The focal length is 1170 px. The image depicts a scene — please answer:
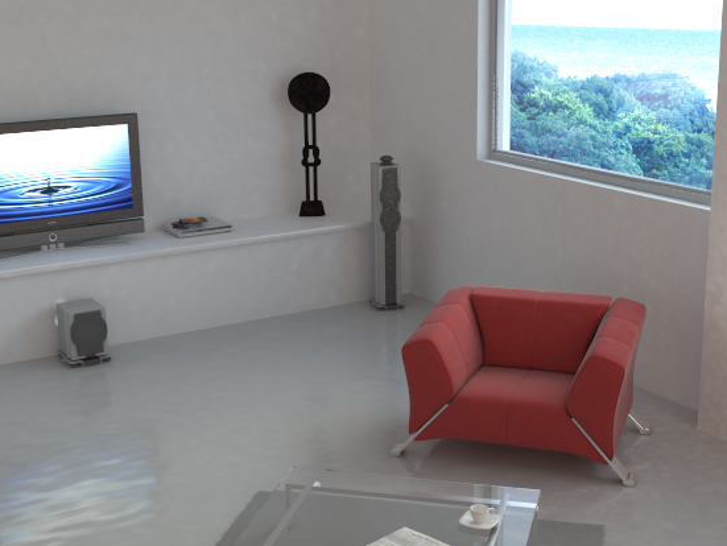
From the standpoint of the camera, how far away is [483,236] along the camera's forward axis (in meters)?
8.47

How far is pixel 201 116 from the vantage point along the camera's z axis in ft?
29.1

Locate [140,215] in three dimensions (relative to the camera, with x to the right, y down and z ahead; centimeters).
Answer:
(-163, -42, 853)

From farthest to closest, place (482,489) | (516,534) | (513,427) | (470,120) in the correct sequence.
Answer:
(470,120) → (513,427) → (482,489) → (516,534)

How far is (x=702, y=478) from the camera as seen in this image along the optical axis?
5978mm

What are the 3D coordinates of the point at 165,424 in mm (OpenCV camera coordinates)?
(-1150, 878, 6793)

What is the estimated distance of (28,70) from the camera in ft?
26.7

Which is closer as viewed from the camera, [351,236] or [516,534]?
[516,534]

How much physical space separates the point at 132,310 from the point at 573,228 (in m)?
3.12

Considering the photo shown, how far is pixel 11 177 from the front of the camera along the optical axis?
26.2 feet

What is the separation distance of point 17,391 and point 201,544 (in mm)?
2513

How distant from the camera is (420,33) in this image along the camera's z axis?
8.81m

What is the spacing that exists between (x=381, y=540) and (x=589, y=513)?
137 cm

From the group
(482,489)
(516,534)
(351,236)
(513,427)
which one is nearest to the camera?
(516,534)

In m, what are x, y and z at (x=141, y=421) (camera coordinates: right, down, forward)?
(-1.30, 0.87, 6.84)

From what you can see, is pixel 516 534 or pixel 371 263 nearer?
pixel 516 534

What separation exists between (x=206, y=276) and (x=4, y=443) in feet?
7.69

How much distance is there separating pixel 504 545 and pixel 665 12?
11.7 feet

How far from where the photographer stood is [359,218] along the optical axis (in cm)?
917

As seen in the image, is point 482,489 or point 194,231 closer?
point 482,489

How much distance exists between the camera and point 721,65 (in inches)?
240

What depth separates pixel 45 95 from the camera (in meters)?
8.23

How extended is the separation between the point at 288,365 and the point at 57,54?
276 centimetres
